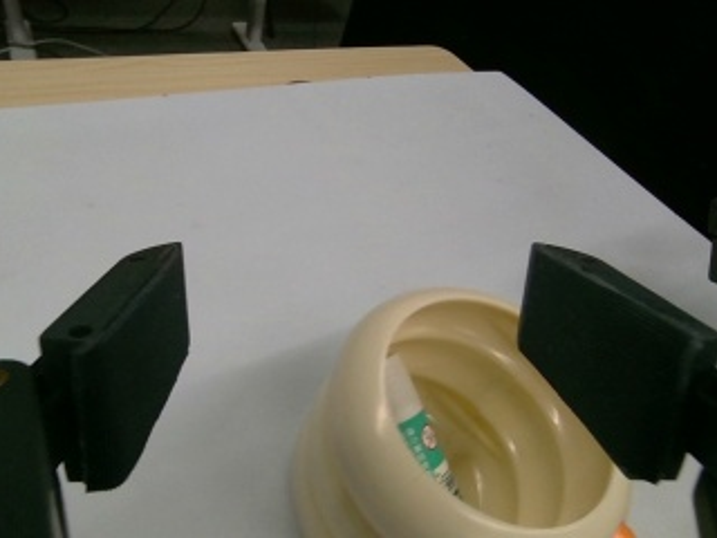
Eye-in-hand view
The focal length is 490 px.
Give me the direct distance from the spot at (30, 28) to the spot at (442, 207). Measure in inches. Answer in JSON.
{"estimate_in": 61.4}
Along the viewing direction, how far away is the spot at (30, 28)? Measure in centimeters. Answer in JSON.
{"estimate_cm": 134.8}
